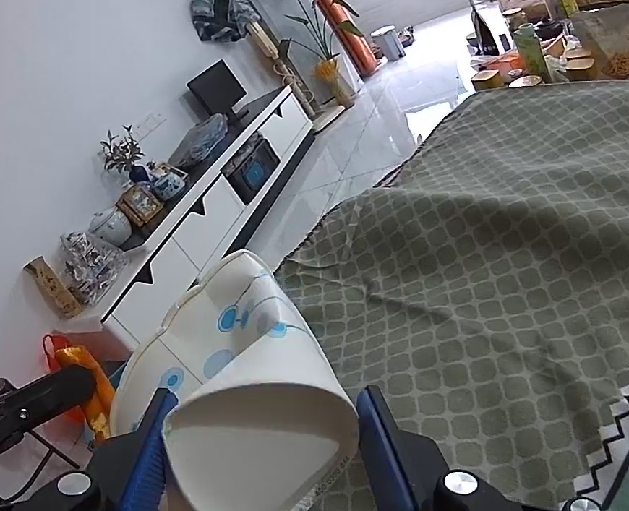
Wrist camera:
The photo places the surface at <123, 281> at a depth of 1.60 metres.
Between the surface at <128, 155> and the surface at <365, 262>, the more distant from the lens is the surface at <128, 155>.
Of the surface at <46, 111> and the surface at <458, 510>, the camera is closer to the surface at <458, 510>.
